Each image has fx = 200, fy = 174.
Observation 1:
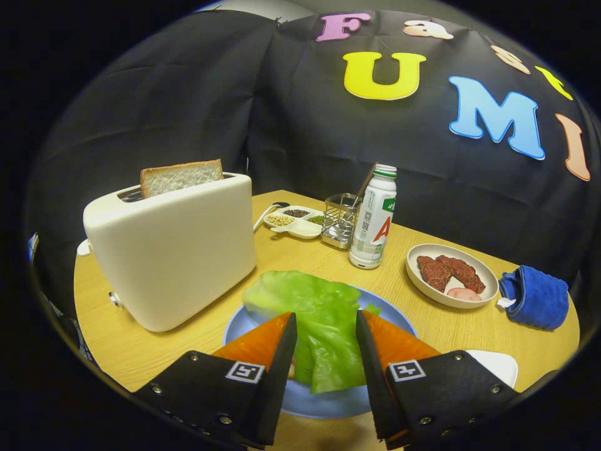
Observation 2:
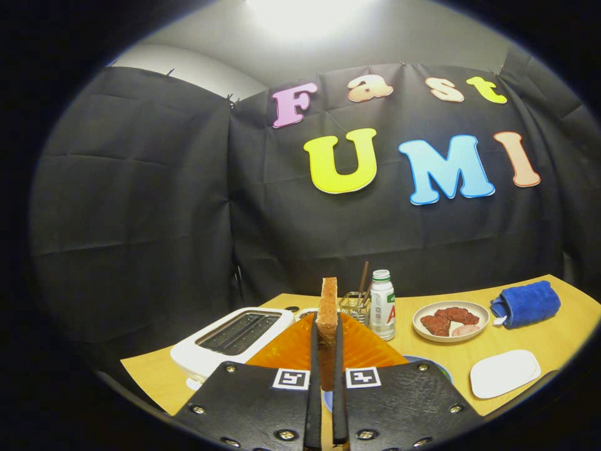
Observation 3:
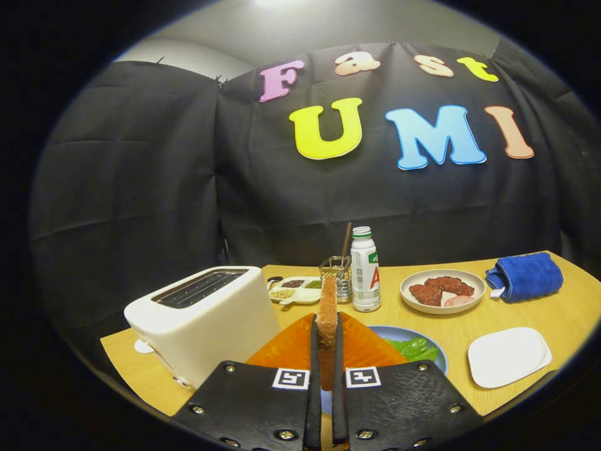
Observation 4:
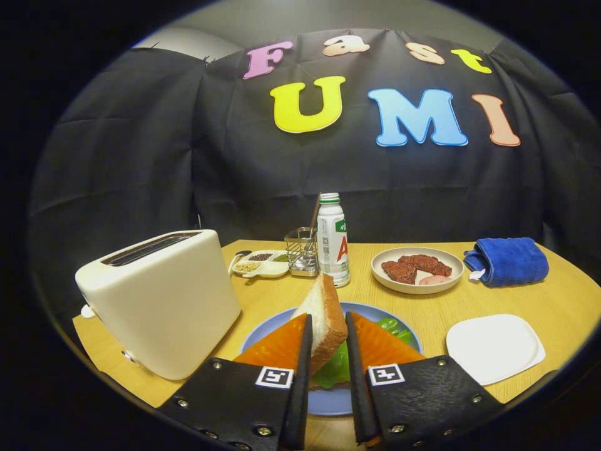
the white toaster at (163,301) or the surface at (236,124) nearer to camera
the white toaster at (163,301)
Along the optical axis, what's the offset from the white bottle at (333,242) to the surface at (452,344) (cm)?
-21.6 cm
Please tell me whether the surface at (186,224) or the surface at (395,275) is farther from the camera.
the surface at (186,224)
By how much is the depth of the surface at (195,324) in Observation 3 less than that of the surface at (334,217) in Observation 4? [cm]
20.5 cm
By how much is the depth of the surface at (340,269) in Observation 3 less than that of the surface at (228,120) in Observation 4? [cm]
29.9 cm
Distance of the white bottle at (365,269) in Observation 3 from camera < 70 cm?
yes
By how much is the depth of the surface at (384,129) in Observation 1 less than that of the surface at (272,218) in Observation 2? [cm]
33.9 cm
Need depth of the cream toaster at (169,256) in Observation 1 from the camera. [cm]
16.8 cm
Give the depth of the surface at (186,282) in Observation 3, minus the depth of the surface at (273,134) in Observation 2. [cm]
-64.9 cm
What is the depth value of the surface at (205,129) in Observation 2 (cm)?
84.4 cm
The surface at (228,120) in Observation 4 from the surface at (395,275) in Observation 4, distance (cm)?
92.4 cm
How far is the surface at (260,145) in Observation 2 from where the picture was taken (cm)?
91.9 cm
